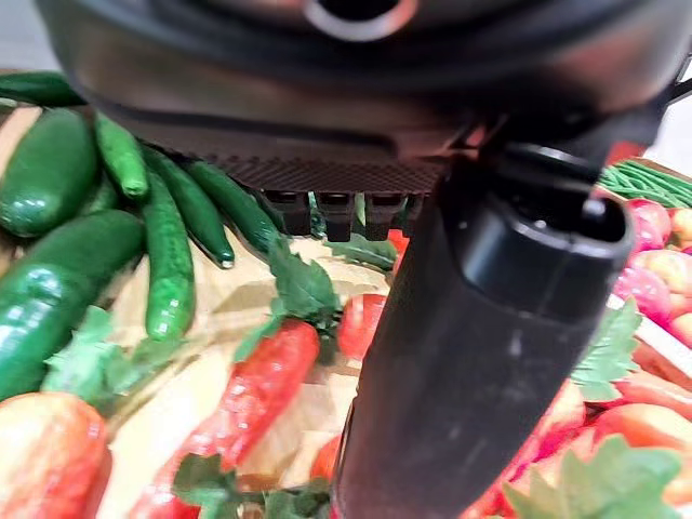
sensor-to-point at (104, 384) distance:
155 mm.
range to the point at (127, 56):
44 mm.
range to the point at (384, 441):
74 mm.
camera-to-point at (413, 104) distance:
46 mm.
Euclidean the point at (248, 386)–the point at (260, 421):
17 mm.
camera range to the point at (369, 21):
38 mm.
the point at (260, 421) distance from lens:
152 mm.
